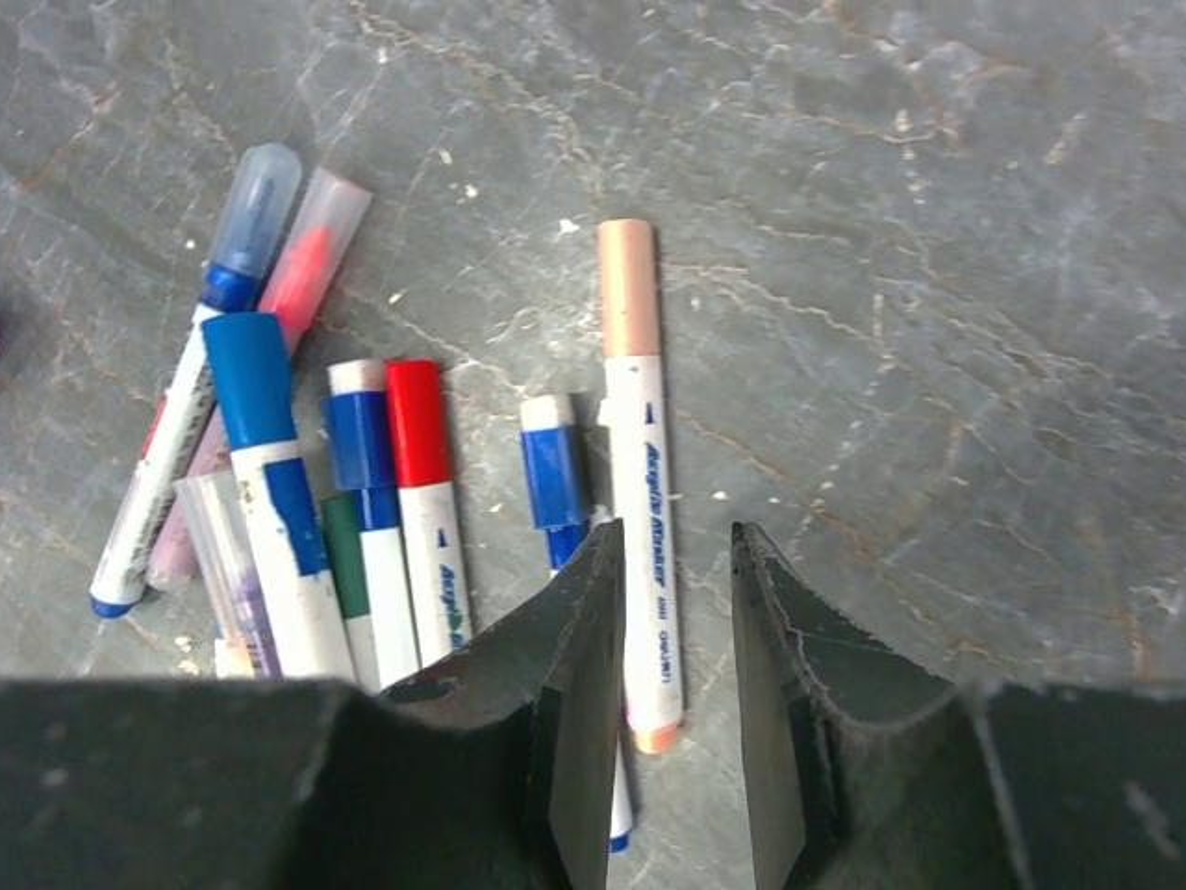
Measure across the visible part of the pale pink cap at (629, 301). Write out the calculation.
True size ≈ 3.0 cm
Edge pixels: (625, 219), (633, 354)
Apparent size = sqrt((633 - 625)^2 + (354 - 219)^2) = 135 px
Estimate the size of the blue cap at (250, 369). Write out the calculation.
True size ≈ 3.0 cm
Edge pixels: (238, 314), (266, 443)
Apparent size = sqrt((266 - 238)^2 + (443 - 314)^2) = 132 px
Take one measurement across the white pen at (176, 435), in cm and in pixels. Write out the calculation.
True size ≈ 13.3 cm
Edge pixels: (112, 617), (280, 145)
Apparent size = sqrt((280 - 112)^2 + (617 - 145)^2) = 501 px
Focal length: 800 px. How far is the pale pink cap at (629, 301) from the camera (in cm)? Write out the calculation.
Depth = focal length * true size / apparent size = 800 * 3.0 / 135 = 17.8 cm
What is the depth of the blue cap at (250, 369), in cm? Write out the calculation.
Depth = focal length * true size / apparent size = 800 * 3.0 / 132 = 18.2 cm
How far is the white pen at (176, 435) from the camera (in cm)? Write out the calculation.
Depth = focal length * true size / apparent size = 800 * 13.3 / 501 = 21.2 cm
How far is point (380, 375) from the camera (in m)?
0.194
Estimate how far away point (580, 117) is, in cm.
18.6
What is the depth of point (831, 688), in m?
0.074
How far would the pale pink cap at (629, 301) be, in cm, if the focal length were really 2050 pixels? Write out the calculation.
Depth = focal length * true size / apparent size = 2050 * 3.0 / 135 = 45.6 cm
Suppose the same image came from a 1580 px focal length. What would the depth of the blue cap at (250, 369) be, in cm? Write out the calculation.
Depth = focal length * true size / apparent size = 1580 * 3.0 / 132 = 35.9 cm
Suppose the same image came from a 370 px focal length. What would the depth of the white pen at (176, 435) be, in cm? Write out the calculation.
Depth = focal length * true size / apparent size = 370 * 13.3 / 501 = 9.8 cm
